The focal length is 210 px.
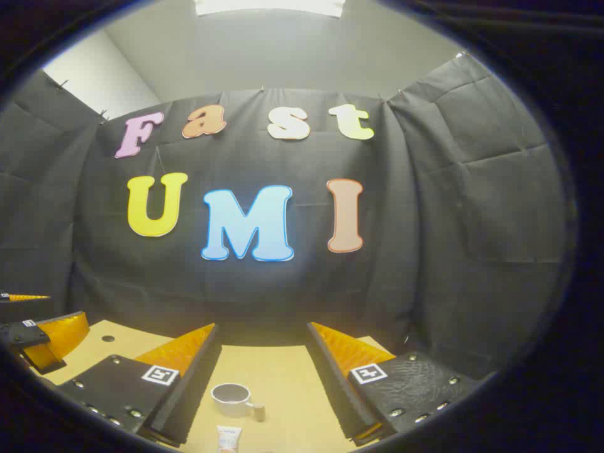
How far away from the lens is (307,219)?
742 mm

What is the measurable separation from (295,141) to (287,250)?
1.738 ft

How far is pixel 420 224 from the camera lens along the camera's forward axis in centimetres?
76.0

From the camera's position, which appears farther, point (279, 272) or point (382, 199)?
point (382, 199)

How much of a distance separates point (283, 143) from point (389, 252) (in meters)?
0.680

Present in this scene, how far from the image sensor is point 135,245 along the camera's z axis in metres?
0.601

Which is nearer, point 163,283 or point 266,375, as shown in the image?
point 266,375

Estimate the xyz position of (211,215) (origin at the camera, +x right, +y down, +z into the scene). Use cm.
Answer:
(-33.0, -4.8, 68.0)

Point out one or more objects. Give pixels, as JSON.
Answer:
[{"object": "toothpaste", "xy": [229, 438]}, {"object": "cup", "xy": [233, 398]}]

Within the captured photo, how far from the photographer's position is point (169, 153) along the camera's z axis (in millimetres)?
709

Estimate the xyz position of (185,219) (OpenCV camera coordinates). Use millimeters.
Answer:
(-435, -34, 669)

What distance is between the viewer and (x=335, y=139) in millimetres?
857

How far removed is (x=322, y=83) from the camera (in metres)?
1.310

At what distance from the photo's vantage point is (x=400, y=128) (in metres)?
0.916

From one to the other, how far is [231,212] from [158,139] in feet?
1.992

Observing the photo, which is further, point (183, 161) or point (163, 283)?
point (183, 161)

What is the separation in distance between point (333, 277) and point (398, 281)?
28.6cm

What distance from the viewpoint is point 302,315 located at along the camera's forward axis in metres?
0.686
